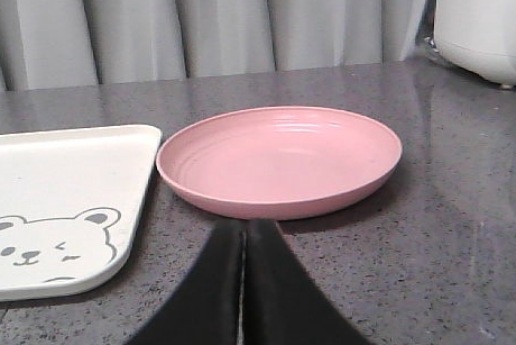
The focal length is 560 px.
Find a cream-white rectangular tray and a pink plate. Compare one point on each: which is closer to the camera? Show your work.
Cream-white rectangular tray: at (12, 217), depth ≈ 42.6 cm
Pink plate: at (282, 162), depth ≈ 48.1 cm
Compare the depths: 42.6 < 48.1
Answer: cream-white rectangular tray
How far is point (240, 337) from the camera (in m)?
0.204
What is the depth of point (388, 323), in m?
0.295
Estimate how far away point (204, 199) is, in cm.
38.4
